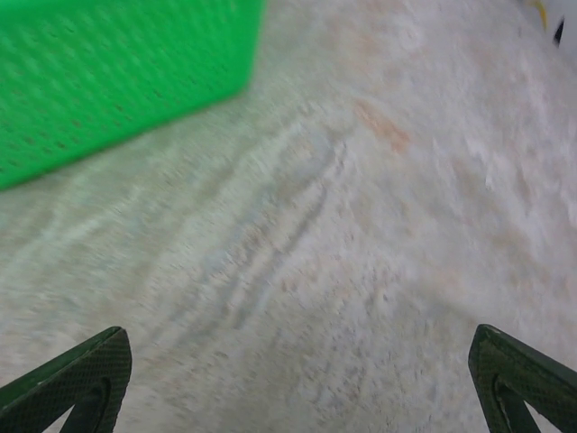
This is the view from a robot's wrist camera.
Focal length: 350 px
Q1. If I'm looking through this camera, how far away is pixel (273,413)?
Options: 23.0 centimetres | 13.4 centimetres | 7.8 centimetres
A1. 13.4 centimetres

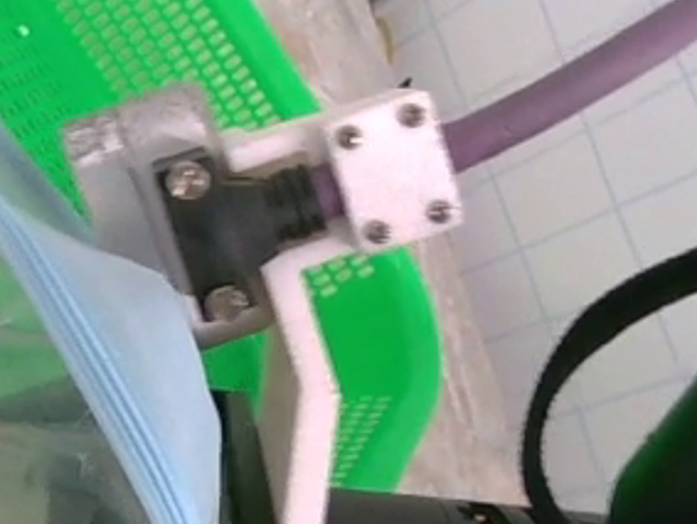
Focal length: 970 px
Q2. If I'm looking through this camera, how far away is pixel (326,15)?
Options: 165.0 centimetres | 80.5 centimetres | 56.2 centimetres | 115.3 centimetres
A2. 80.5 centimetres

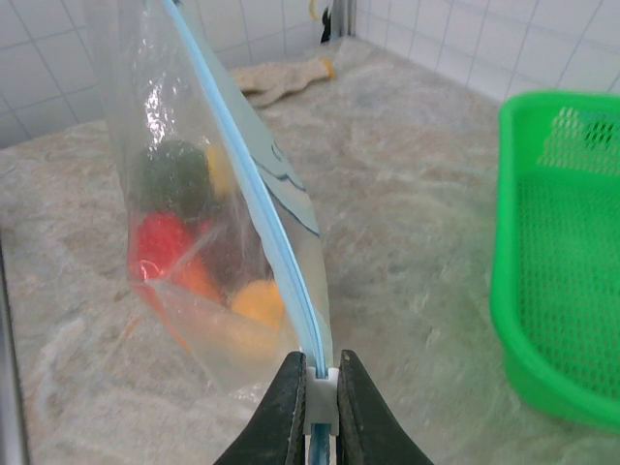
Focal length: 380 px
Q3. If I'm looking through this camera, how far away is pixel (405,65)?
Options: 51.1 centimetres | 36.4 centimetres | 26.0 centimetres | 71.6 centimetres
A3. 71.6 centimetres

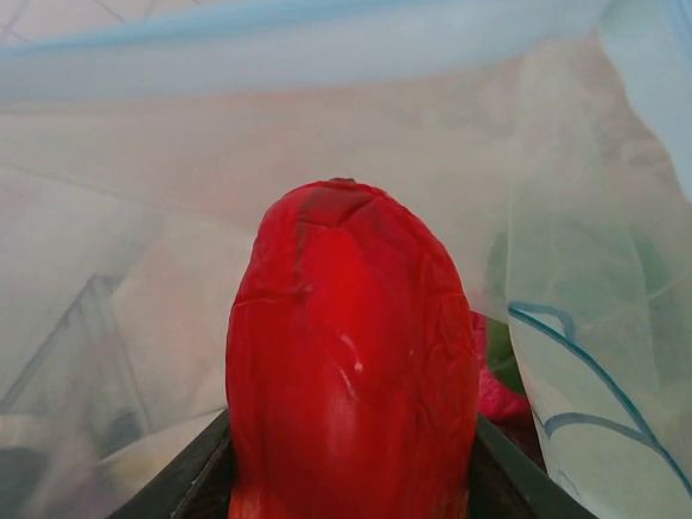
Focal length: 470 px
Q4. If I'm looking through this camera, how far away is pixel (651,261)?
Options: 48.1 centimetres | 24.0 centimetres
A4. 24.0 centimetres

